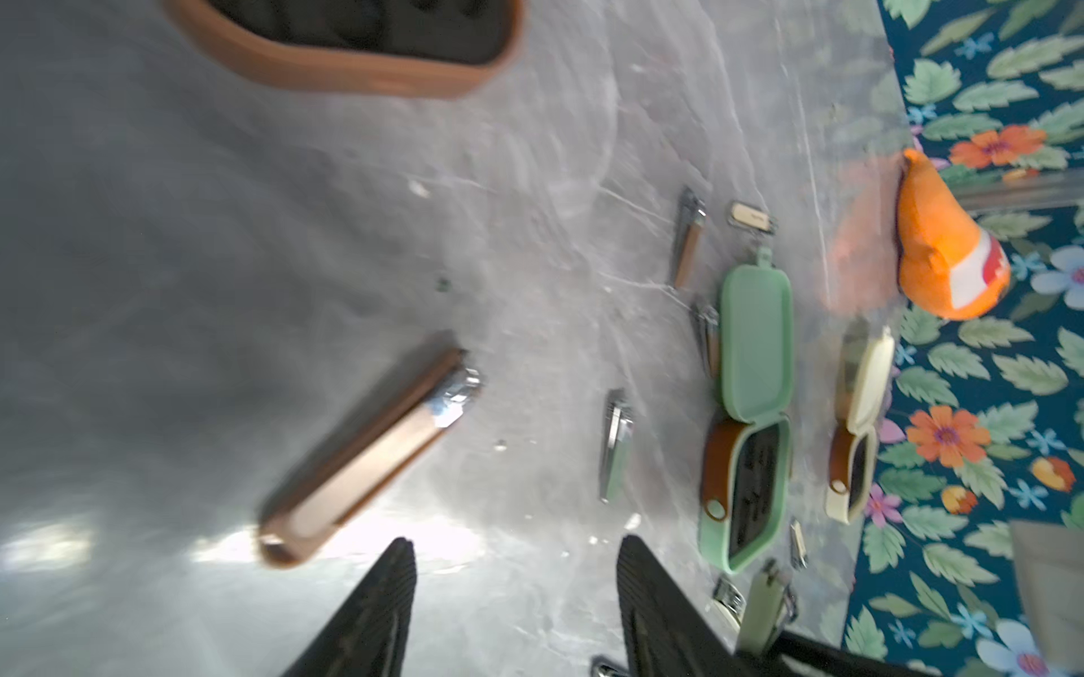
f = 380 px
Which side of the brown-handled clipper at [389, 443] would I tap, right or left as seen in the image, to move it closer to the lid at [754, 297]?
Left.

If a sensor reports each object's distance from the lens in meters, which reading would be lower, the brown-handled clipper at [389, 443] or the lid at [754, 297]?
The brown-handled clipper.

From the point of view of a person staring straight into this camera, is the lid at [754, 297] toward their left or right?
Left.

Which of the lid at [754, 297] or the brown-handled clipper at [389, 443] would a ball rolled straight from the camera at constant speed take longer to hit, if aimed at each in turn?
The lid.

